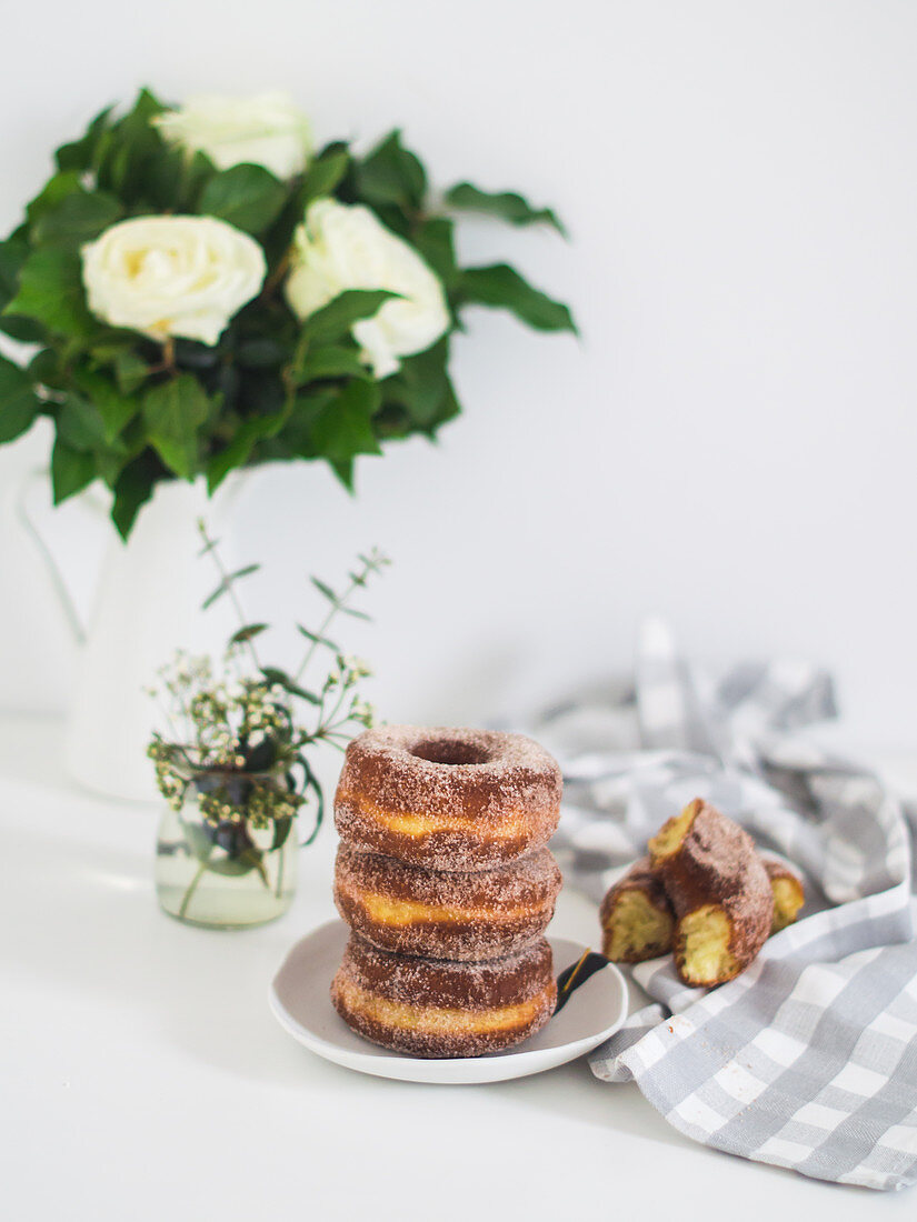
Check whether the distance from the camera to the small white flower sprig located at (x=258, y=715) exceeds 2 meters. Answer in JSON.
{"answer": false}

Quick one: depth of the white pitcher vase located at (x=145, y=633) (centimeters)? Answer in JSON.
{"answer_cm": 89.0}

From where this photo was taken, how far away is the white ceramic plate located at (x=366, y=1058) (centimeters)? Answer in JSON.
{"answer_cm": 64.0}

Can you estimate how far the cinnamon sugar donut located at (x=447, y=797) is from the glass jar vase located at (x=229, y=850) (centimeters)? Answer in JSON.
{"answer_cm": 16.7}

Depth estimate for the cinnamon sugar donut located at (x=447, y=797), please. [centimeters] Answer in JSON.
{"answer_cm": 63.8}

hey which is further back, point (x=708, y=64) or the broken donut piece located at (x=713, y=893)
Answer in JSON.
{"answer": "point (x=708, y=64)"}

